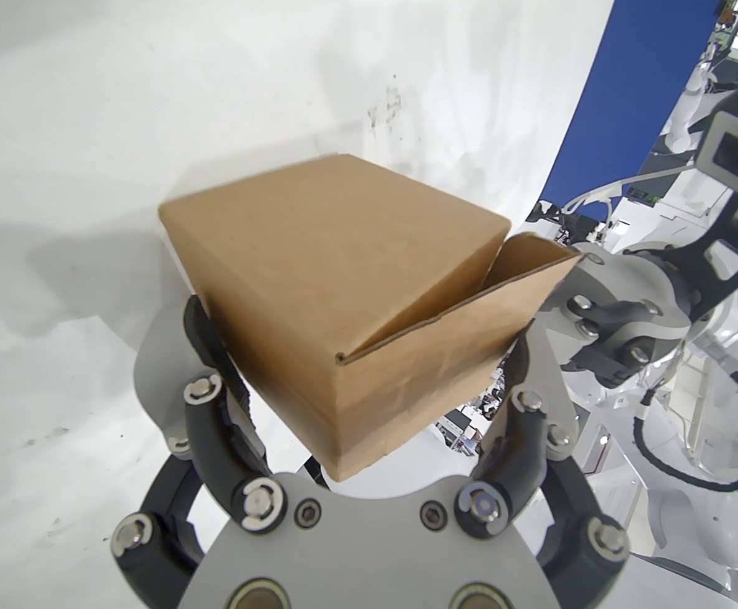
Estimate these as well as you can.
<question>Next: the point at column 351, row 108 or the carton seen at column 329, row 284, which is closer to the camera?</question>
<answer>carton seen at column 329, row 284</answer>
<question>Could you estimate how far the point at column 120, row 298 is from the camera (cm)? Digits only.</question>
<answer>9.2</answer>
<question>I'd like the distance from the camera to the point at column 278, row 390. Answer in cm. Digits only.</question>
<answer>8.8</answer>
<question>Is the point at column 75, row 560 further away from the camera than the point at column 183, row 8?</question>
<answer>yes</answer>
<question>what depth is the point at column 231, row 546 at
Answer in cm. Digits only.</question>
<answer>5.3</answer>
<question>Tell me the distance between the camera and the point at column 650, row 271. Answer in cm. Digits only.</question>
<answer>15.6</answer>
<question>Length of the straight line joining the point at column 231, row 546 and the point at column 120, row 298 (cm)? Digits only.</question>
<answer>8.2</answer>
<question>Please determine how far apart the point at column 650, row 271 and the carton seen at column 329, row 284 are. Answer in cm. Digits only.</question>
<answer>18.7</answer>
